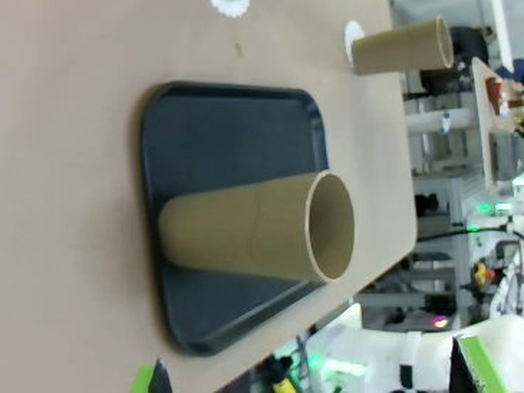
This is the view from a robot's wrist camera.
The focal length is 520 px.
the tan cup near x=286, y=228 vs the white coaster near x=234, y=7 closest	tan cup
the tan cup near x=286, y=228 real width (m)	0.071
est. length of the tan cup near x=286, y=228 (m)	0.167
